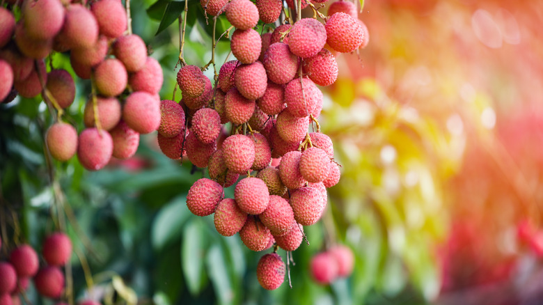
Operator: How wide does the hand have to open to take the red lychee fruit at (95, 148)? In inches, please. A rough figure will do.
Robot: About 1 inch, judging by the image.
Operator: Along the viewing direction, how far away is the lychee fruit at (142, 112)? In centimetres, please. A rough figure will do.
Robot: Around 62 centimetres.
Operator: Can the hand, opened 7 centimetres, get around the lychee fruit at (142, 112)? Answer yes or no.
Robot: yes
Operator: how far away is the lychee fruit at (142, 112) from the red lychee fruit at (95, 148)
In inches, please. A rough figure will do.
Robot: Roughly 2 inches.
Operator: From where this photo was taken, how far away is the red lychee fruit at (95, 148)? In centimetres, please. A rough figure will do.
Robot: I'd say 61 centimetres.
